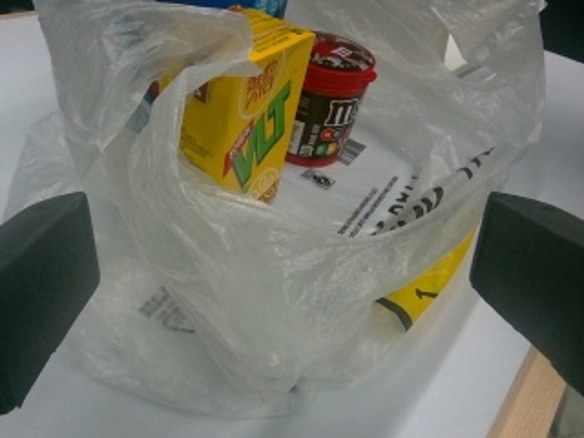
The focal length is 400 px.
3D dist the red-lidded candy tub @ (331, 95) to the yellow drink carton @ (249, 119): 9 cm
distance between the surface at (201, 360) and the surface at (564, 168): 36 cm
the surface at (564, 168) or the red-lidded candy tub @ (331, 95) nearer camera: The red-lidded candy tub @ (331, 95)
